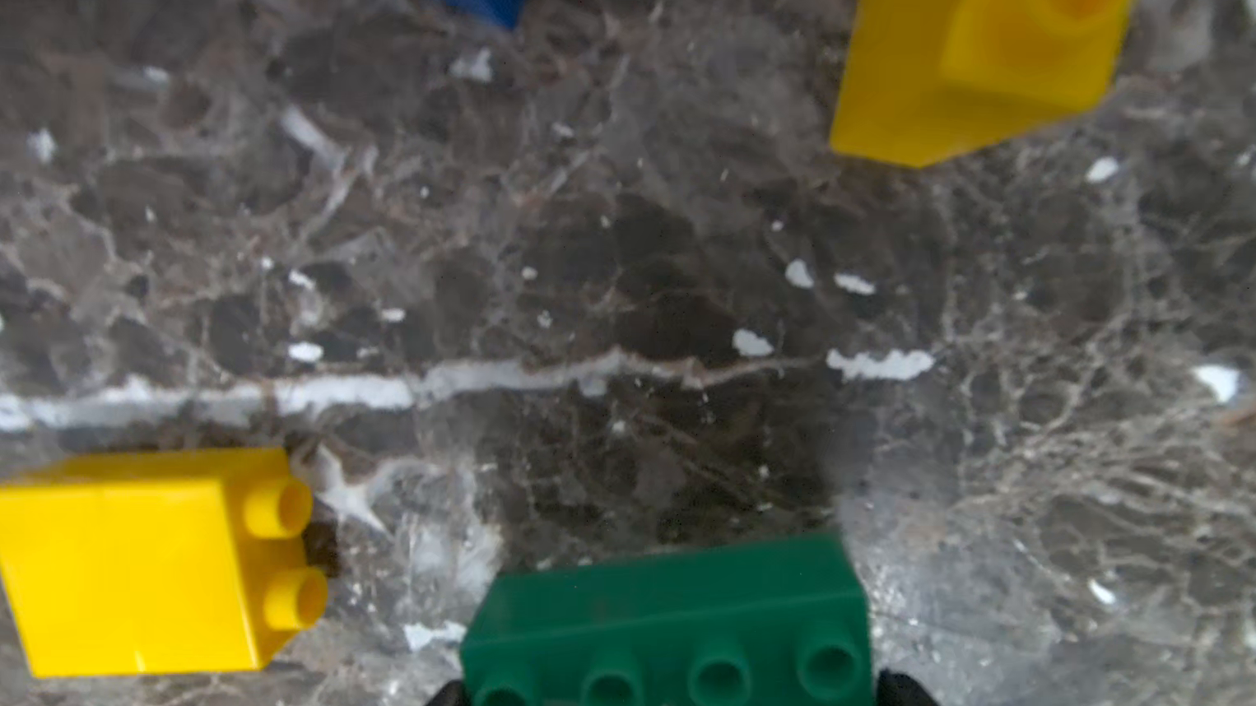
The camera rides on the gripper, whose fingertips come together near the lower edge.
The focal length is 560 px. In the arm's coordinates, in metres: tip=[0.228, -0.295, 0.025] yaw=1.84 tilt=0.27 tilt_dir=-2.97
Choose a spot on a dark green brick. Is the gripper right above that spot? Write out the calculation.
Dark green brick: pixel (663, 634)
Spot straight below the gripper: (670, 699)
Gap right in the picture ≈ -0.001 m
Gap up in the picture ≈ 0.018 m
Picture right, in the arm's axes = (cos(yaw), sin(yaw)) = (cos(1.84), sin(1.84)) = (-0.266, 0.964)
Picture up, in the arm's axes = (-sin(yaw), cos(yaw)) = (-0.964, -0.266)
Move = gap right × picture right + gap up × picture up = -0.001 × (-0.266, 0.964) + 0.018 × (-0.964, -0.266) = (-0.017, -0.006) m
Goal = tip + move = (0.228, -0.295) + (-0.017, -0.006) = (0.211, -0.301) m
Length of the move = √((-0.017)² + (-0.006)²) = 0.018 m
Lined up (within 0.02 m)? 0.018 < 0.02, so yes
